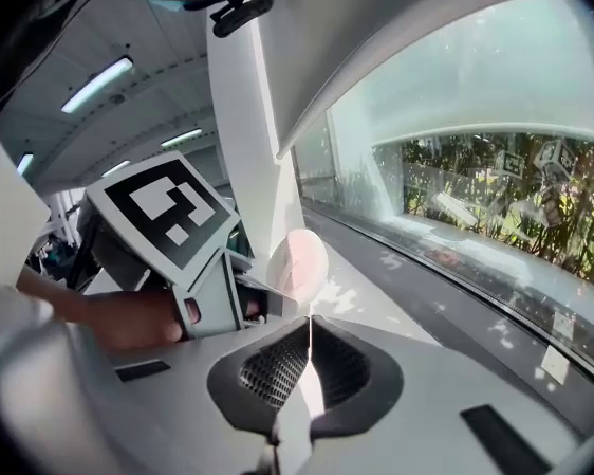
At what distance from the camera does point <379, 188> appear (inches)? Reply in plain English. The distance from the camera to point <379, 188> is 23.7 inches.
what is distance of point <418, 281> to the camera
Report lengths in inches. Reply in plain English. Point <418, 281> sits 8.6 inches from the camera.
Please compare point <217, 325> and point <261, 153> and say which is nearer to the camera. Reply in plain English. Of point <217, 325> and point <261, 153>, nearest the camera position is point <217, 325>.
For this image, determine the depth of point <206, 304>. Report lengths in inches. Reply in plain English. The distance between the camera and point <206, 304> comes out to 2.8 inches.
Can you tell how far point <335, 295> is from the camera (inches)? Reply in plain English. From the lens, point <335, 295> is about 12.4 inches away.
